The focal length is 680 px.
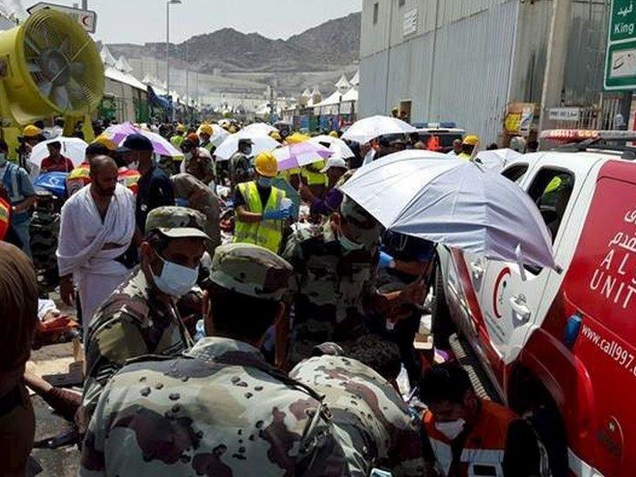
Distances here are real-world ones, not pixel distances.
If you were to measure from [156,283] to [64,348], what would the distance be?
3768 millimetres

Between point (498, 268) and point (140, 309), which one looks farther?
point (498, 268)

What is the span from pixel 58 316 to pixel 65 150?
18.1ft

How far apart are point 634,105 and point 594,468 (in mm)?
11693

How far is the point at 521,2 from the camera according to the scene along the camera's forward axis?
15.3 m

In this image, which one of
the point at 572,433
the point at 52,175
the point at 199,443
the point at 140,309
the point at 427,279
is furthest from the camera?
the point at 52,175

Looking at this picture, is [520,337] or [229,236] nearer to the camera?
[520,337]

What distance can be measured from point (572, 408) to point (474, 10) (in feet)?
57.2

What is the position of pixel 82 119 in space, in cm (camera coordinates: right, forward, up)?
(-346, 1007, 175)

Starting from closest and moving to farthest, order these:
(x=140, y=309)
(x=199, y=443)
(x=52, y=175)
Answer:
(x=199, y=443), (x=140, y=309), (x=52, y=175)

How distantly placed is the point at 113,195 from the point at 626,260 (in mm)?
3001

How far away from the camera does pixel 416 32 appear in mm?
23474

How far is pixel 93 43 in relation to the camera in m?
9.33

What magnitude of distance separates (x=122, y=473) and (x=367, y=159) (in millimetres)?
11057

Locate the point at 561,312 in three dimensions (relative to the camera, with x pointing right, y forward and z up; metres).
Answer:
(1.08, 2.97, -0.33)

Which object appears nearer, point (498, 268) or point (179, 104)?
point (498, 268)

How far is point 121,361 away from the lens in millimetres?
2116

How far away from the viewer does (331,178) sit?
23.4 ft

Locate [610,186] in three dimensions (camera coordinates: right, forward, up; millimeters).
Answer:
(1295, 2971, 231)

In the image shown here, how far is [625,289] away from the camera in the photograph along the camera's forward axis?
2.52 m

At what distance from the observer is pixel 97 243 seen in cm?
417

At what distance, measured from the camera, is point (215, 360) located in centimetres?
161

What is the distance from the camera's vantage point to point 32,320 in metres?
2.47
